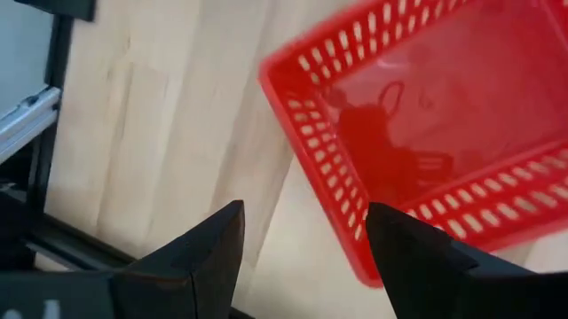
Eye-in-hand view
Can you tell if the spot at x=194, y=257 is more than 9.7 centimeters away from the camera? Answer yes or no. -> No.
Which of the spot at x=411, y=303 and the spot at x=560, y=228 is at the front, depth-wise? -> The spot at x=411, y=303.
Depth reading at the spot at x=376, y=36? -> 14.4 centimeters.
Work out whether the spot at x=364, y=151 or the spot at x=123, y=256 is the more distant one. -> The spot at x=123, y=256.
How far is the spot at x=454, y=202 from me, looking through this camera? -> 15.3 centimeters.
